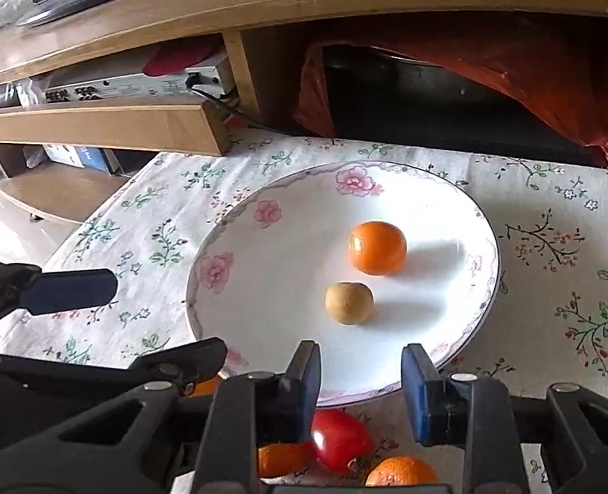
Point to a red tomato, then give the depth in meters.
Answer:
(339, 438), 0.204 meters

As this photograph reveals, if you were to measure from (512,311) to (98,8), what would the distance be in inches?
24.62

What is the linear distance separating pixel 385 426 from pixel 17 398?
176 mm

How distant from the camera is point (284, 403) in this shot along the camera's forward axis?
9.7cm

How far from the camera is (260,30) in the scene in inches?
16.09

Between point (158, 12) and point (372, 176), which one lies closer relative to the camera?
point (372, 176)

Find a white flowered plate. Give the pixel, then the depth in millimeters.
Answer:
[260,285], 299 millimeters

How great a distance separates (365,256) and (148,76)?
13.10 inches

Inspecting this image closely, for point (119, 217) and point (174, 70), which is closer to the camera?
point (119, 217)

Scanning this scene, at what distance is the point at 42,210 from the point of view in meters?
0.739

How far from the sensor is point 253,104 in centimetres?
44.3

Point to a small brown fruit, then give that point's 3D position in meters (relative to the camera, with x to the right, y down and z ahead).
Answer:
(349,302), at (0.025, 0.031, 0.257)

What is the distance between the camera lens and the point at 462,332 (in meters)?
0.216

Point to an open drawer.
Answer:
[101,128]

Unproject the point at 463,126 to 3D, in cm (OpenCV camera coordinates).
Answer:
(14.9, -11.5, 41.8)

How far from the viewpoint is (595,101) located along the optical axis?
1.274ft

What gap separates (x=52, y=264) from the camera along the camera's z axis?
0.374 meters

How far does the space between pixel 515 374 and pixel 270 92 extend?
344 millimetres

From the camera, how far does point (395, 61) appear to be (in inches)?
16.76

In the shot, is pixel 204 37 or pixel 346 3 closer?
pixel 346 3

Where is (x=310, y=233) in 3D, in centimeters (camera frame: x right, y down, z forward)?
(0.4, -0.9, 32.2)
